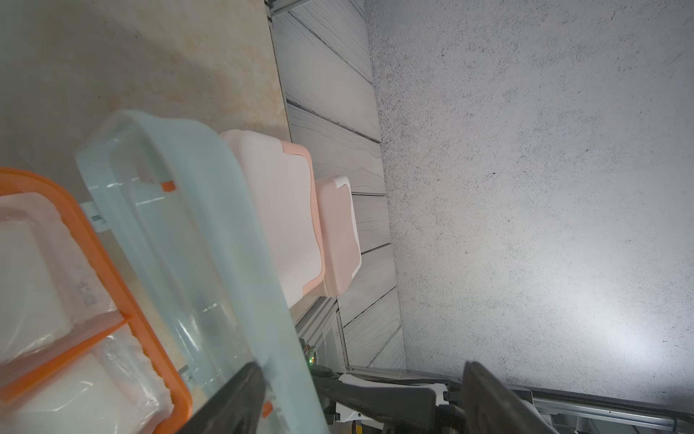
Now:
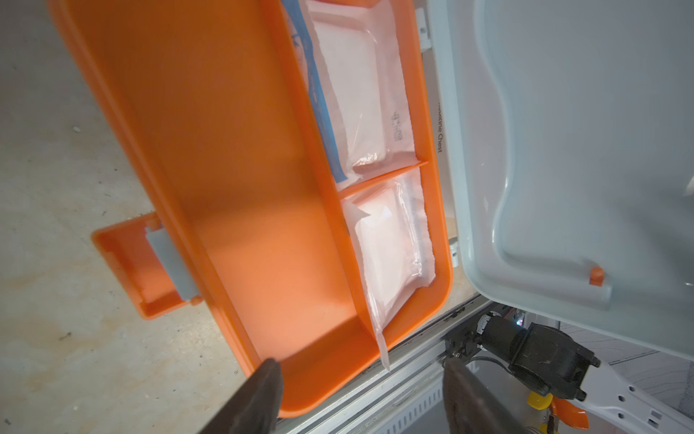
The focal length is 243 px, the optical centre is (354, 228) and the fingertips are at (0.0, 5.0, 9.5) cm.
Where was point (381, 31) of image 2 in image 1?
[42, 215]
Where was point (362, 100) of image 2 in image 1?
[25, 284]
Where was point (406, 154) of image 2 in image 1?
[106, 316]
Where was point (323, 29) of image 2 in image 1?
out of view
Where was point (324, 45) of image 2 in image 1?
out of view
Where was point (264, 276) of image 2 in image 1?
out of view
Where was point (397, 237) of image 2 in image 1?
[110, 396]
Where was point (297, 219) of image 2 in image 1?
out of view
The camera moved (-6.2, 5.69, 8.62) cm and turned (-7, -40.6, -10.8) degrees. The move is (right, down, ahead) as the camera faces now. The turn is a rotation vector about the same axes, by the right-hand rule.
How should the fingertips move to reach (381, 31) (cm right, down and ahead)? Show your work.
Match in image 1: (42, 215)
Lens distortion: small, but non-square pixels can throw off triangulation
Depth ≈ 14.1 cm
Right of the camera ≈ 1.6 cm
Down from the camera ≈ -10.8 cm
From the fingertips = (right, down, depth) - fingertips = (1.6, -10.8, 14.1) - (0.0, 5.0, 9.5) = (1.6, -15.8, 4.6) cm
Between the fingers? no
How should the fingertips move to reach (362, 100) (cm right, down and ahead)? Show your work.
Match in image 1: (25, 284)
Lens distortion: small, but non-square pixels can throw off triangulation
Depth ≈ 14.6 cm
Right of the camera ≈ 0.5 cm
Down from the camera ≈ -7.3 cm
From the fingertips = (right, down, depth) - fingertips = (0.5, -7.3, 14.6) - (0.0, 5.0, 9.5) = (0.5, -12.3, 5.1) cm
Between the fingers? no
